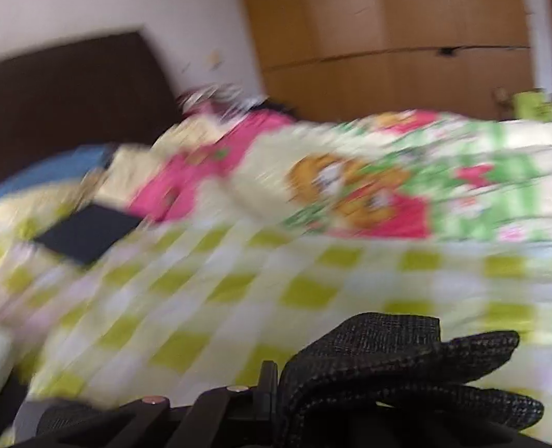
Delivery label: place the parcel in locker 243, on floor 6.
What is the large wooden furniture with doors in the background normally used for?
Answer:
It is normally used for storing clothes and other household belongings.
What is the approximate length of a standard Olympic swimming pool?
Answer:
50 metres
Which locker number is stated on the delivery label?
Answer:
Locker 243
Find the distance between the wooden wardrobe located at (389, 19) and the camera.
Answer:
1.85 m.
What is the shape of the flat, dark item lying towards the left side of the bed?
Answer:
Roughly square
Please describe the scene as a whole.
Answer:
The photograph shows a bed covered with a yellow-green and white checked bedspread, with a colourful patterned quilt and other fabrics piled towards the back. A dark headboard stands on the left and wooden cupboard doors are visible behind the bed. A dark, textured gripper appears in the foreground, and the image is somewhat blurred.
